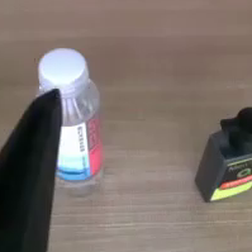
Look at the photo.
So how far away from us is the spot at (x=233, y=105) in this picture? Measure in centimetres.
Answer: About 54.5 cm from the camera.
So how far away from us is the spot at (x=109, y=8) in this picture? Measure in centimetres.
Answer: About 63.1 cm from the camera.
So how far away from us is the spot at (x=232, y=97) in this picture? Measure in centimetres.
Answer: About 55.2 cm from the camera.
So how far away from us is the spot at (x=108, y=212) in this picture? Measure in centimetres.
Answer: About 46.5 cm from the camera.
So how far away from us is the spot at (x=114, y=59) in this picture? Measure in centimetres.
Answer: About 57.8 cm from the camera.
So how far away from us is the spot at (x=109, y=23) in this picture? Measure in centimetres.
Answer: About 61.5 cm from the camera.
